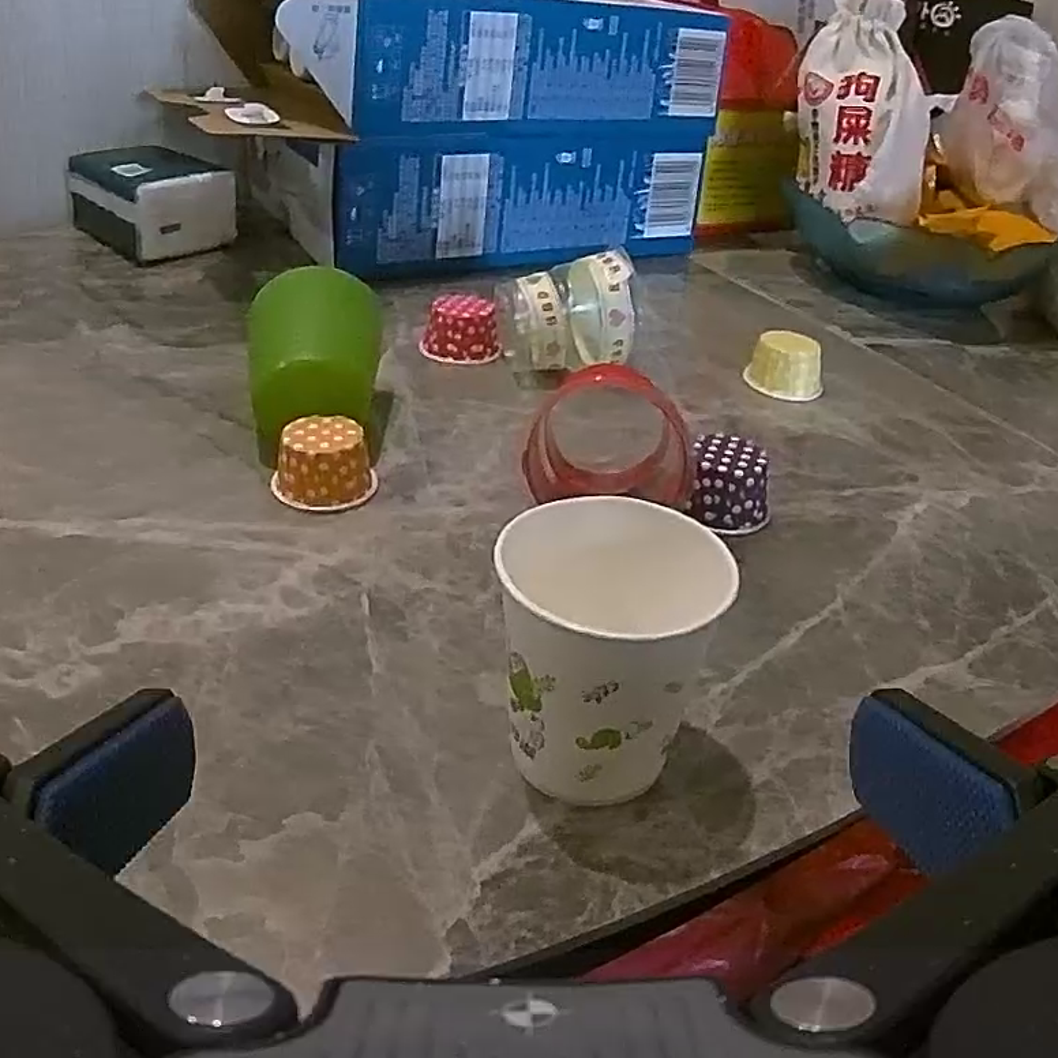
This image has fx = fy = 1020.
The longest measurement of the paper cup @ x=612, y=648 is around 9.6 cm.
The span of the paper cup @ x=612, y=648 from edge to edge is 5.8 cm.
